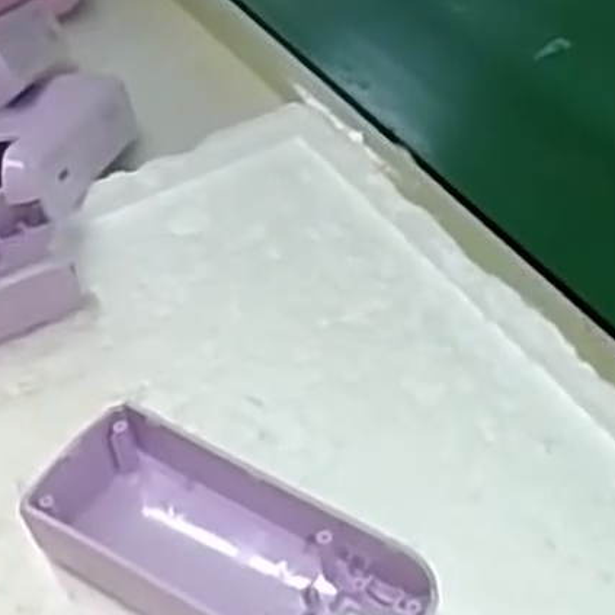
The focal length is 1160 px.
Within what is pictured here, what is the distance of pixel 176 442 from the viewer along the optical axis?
329 millimetres

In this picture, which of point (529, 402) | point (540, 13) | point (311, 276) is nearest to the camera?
point (529, 402)

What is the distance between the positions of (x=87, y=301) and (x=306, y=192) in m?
0.091

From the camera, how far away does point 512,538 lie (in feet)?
1.071

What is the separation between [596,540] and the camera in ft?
1.061

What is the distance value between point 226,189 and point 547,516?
18.4 centimetres

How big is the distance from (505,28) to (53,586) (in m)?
0.361

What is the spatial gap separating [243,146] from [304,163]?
0.083 ft

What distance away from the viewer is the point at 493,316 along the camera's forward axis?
0.380 metres

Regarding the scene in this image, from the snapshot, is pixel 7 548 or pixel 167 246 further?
pixel 167 246

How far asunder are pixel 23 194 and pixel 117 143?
7.9 cm

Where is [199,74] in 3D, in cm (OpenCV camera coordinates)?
(-4.7, -10.2, 51.8)

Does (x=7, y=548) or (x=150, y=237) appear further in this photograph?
(x=150, y=237)

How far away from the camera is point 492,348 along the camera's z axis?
373mm

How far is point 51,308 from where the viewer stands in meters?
0.393

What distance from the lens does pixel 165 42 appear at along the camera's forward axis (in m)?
0.539

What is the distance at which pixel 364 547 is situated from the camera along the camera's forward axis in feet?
0.983

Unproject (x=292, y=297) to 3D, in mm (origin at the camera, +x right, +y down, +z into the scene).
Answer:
(-5, -3, 402)

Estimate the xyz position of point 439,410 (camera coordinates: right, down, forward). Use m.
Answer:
(0.041, 0.032, 0.357)

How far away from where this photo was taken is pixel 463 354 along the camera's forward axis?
373 mm

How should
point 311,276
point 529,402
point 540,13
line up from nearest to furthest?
point 529,402
point 311,276
point 540,13

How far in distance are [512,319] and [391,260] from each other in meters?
0.051
